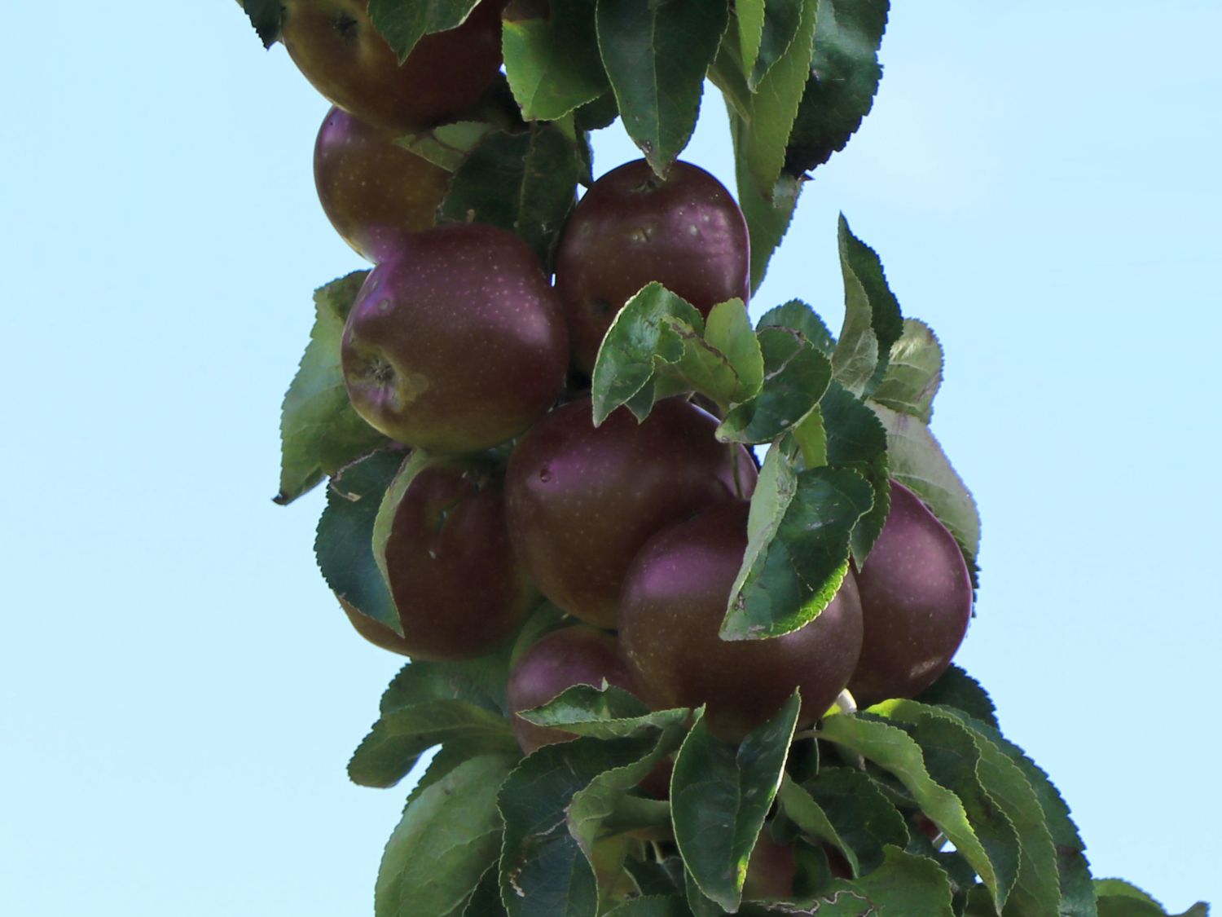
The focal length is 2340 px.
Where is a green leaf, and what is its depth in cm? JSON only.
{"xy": [322, 400], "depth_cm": 75.1}
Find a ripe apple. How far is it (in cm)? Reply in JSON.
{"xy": [610, 494], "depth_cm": 66.3}
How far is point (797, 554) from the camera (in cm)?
61.2
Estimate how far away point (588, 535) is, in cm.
66.6
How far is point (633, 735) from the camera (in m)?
0.629
